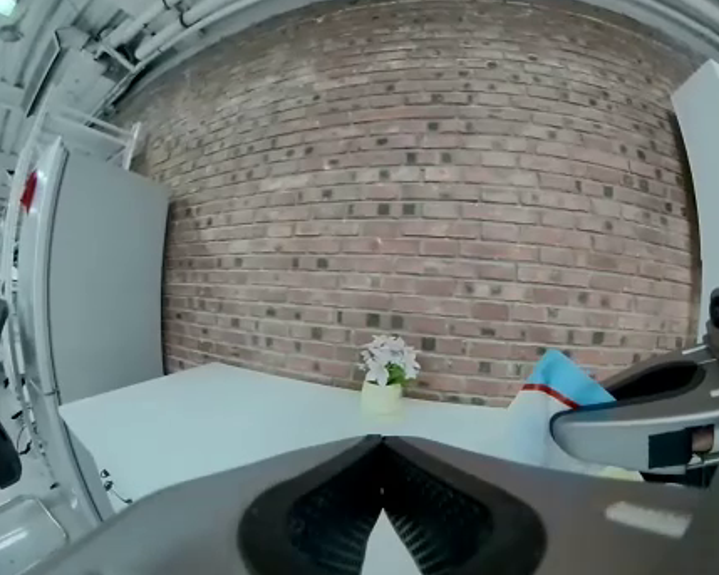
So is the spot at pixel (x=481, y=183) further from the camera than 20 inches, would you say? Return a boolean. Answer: True
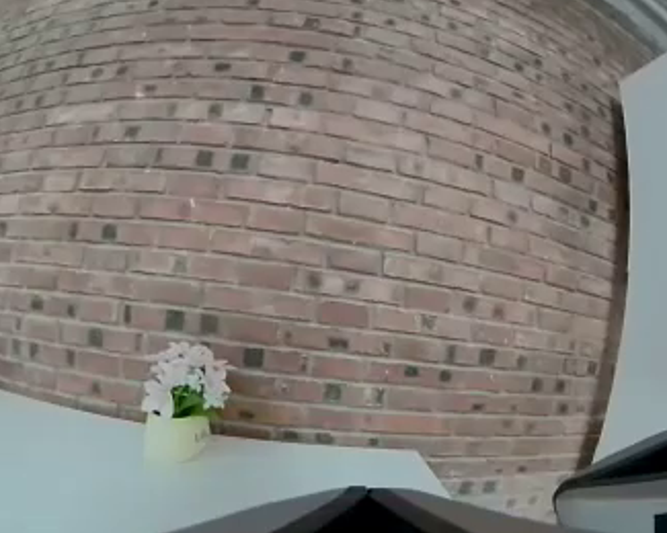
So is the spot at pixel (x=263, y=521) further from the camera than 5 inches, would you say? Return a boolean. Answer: False
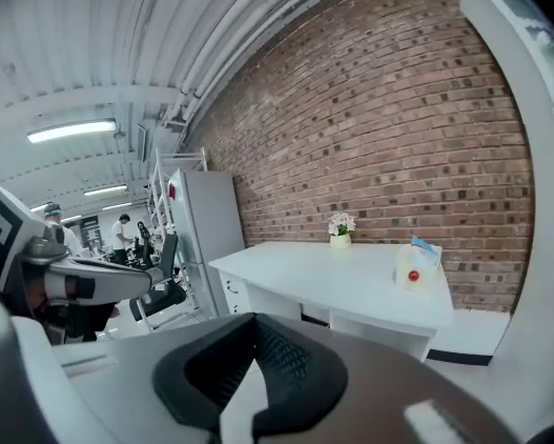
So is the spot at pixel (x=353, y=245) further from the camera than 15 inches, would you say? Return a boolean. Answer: True
